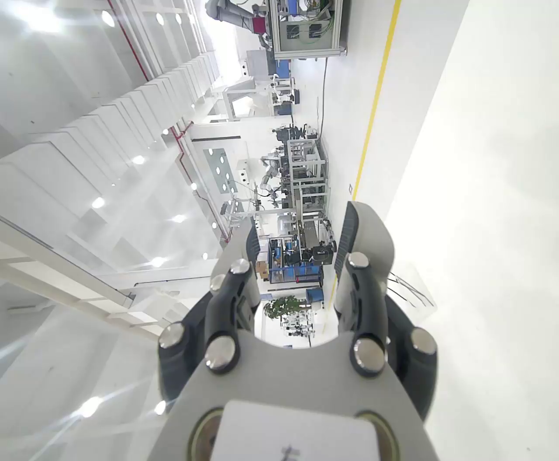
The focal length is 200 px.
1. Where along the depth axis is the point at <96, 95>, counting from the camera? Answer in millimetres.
about 3403 mm
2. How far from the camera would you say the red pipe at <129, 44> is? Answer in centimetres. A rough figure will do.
about 382 cm
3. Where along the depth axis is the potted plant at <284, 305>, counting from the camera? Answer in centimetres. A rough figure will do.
about 571 cm
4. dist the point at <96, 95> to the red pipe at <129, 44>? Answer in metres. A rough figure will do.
about 1.36 m
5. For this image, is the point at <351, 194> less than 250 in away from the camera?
yes
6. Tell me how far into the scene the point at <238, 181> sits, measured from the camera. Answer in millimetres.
about 6253 mm
